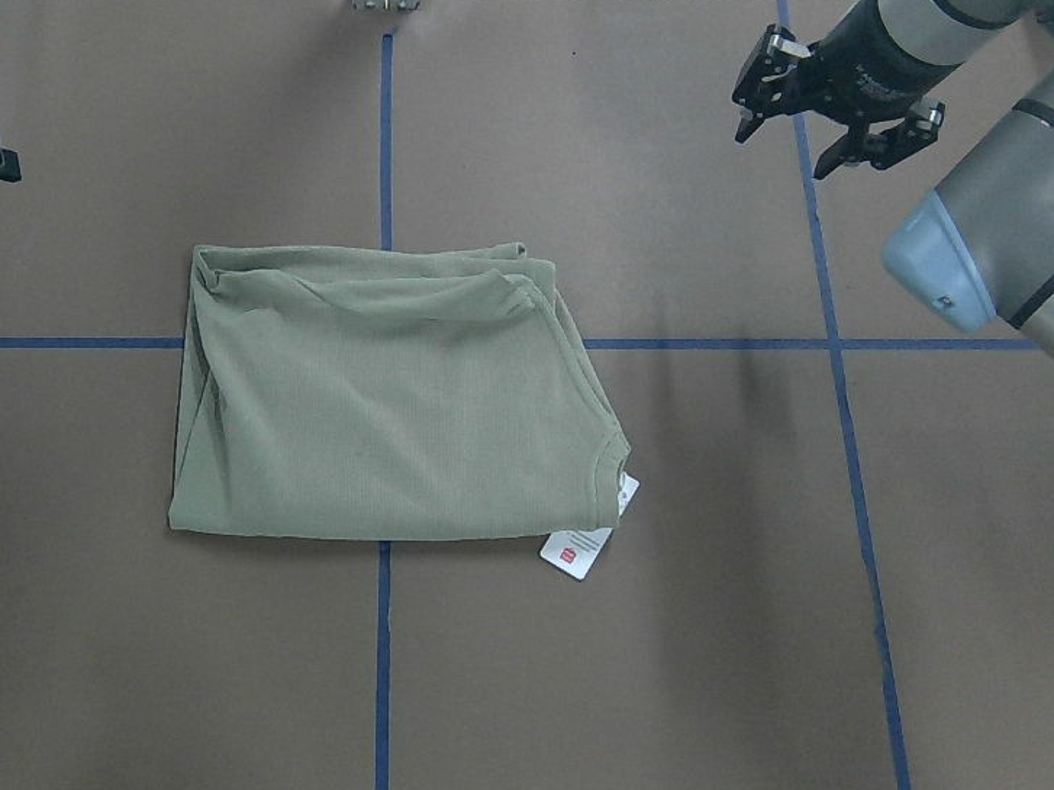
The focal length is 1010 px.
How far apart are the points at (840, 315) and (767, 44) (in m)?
0.298
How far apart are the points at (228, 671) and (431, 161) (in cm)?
51.3
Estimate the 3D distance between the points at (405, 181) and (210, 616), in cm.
44.8
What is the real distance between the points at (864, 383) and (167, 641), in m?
0.635
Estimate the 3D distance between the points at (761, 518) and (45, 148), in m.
0.741
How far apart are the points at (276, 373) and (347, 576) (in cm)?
18.0
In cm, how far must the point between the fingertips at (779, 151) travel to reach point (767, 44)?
12.0
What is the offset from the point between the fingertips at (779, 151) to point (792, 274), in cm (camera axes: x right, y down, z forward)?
6.0, 7.2, 13.2
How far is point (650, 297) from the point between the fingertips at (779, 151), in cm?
17.1
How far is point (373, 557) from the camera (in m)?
0.827
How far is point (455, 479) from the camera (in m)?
0.831
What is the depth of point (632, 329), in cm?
90.3
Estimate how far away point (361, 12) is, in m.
1.024
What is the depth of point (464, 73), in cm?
101.1
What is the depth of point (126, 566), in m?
0.825
